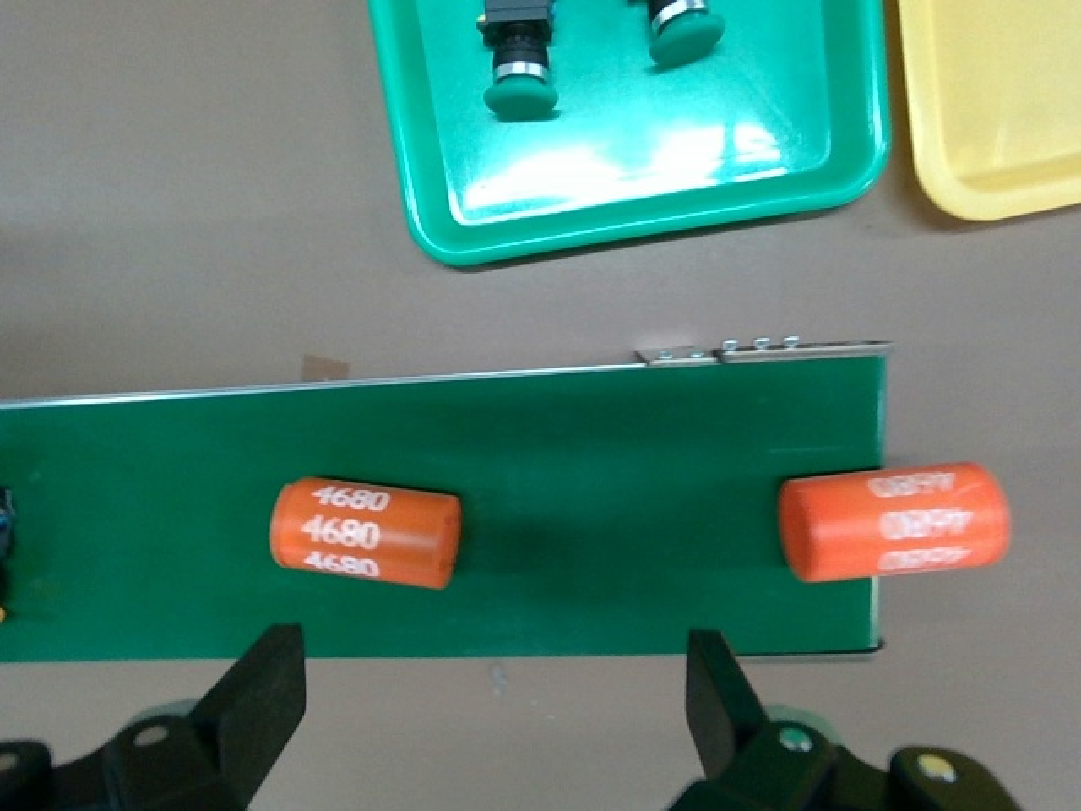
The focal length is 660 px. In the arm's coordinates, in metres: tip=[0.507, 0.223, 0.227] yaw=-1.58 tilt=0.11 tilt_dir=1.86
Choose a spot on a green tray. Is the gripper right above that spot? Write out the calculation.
Green tray: pixel (767, 127)
Where the gripper would land: (552, 481)
Offset right in the picture ≈ 0.112 m
Offset up in the picture ≈ 0.179 m
Picture right, in the arm's axes = (cos(yaw), sin(yaw)) = (cos(-1.58), sin(-1.58)) = (-0.009, -1.000)
Picture up, in the arm's axes = (-sin(yaw), cos(yaw)) = (1.000, -0.009)
Move = offset right × picture right + offset up × picture up = 0.112 × (-0.009, -1.000) + 0.179 × (1.000, -0.009) = (0.178, -0.114) m
New position = tip + move = (0.507, 0.223) + (0.178, -0.114) = (0.685, 0.109) m
Length of the move = √(0.178² + (-0.114)²) = 0.211 m
Lined up (within 0.02 m)? 0.211 ≥ 0.02, so no
